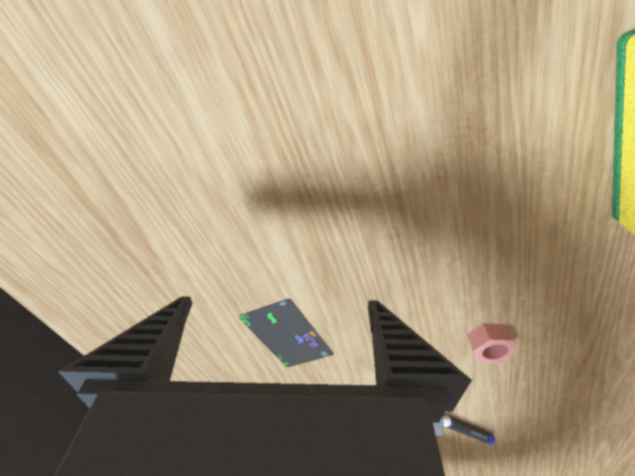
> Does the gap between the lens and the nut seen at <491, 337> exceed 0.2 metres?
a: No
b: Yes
b
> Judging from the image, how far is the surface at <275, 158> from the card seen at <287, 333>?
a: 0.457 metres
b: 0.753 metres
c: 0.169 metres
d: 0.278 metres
c
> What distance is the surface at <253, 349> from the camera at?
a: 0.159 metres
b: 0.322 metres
b
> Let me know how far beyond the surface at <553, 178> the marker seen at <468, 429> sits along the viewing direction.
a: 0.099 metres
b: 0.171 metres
b
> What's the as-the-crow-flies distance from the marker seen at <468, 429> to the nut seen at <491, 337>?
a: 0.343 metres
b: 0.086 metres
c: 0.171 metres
c
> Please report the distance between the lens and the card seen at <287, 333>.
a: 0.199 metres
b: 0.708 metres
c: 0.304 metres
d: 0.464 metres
c
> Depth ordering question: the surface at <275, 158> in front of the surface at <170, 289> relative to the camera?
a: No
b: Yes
b
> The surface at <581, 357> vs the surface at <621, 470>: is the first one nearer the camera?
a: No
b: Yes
b
